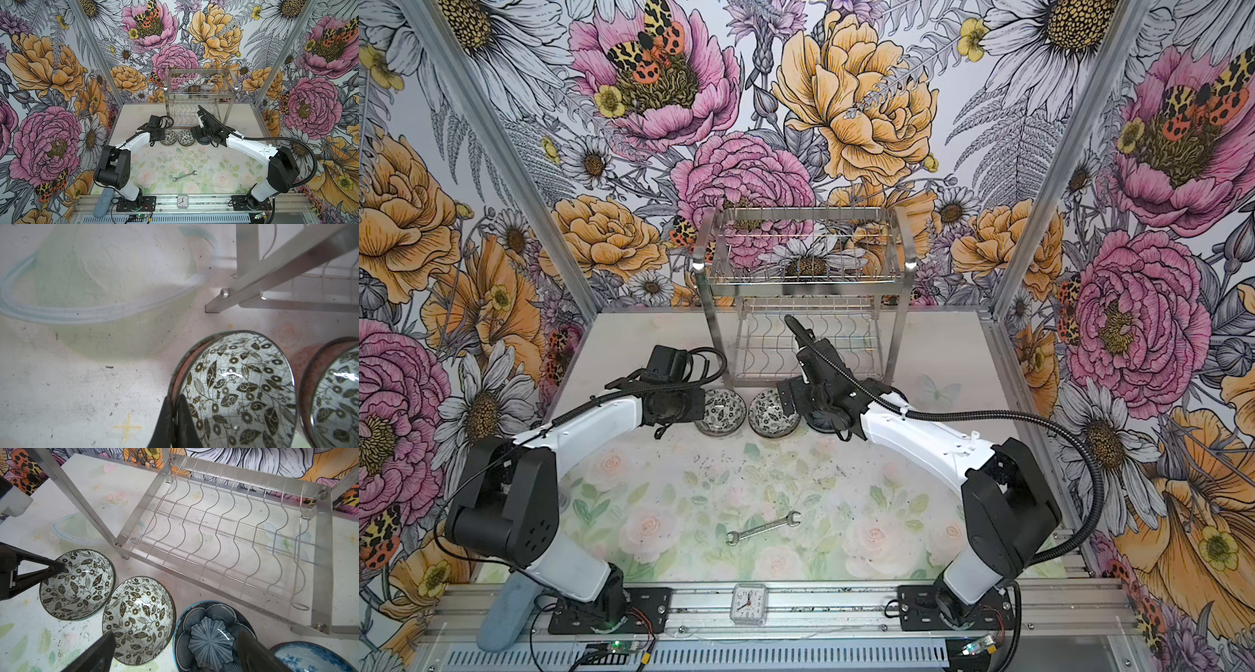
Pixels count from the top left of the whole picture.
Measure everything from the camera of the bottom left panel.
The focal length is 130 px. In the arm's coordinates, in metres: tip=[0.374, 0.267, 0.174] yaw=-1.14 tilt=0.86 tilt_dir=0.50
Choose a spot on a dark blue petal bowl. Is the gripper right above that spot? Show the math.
Dark blue petal bowl: at (209, 638)
Where the gripper would land: (180, 630)
Gap right in the picture ≈ 0.047 m
Gap up in the picture ≈ -0.014 m
Picture right, in the arm's axes = (cos(yaw), sin(yaw)) = (cos(-1.14), sin(-1.14)) = (0.418, -0.909)
Picture up, in the arm's axes = (-sin(yaw), cos(yaw)) = (0.909, 0.418)
Move = gap right · picture right + gap up · picture up = 0.047 · (0.418, -0.909) + (-0.014) · (0.909, 0.418) = (0.007, -0.049) m
New position = tip + move = (0.374, 0.267) + (0.007, -0.049) = (0.381, 0.218) m
Length of the move = √(0.007² + (-0.049)²) = 0.049 m
Lined up (within 0.02 m)? 0.049 ≥ 0.02, so no
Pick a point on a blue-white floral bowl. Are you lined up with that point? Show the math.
Blue-white floral bowl: at (310, 659)
Where the gripper would land: (180, 630)
Gap right in the picture ≈ 0.179 m
Gap up in the picture ≈ -0.036 m
Picture right, in the arm's axes = (cos(yaw), sin(yaw)) = (cos(-1.14), sin(-1.14)) = (0.418, -0.909)
Picture up, in the arm's axes = (-sin(yaw), cos(yaw)) = (0.909, 0.418)
Move = gap right · picture right + gap up · picture up = 0.179 · (0.418, -0.909) + (-0.036) · (0.909, 0.418) = (0.042, -0.178) m
New position = tip + move = (0.374, 0.267) + (0.042, -0.178) = (0.416, 0.089) m
Length of the move = √(0.042² + (-0.178)²) = 0.183 m
Lined up (within 0.02 m)? 0.183 ≥ 0.02, so no
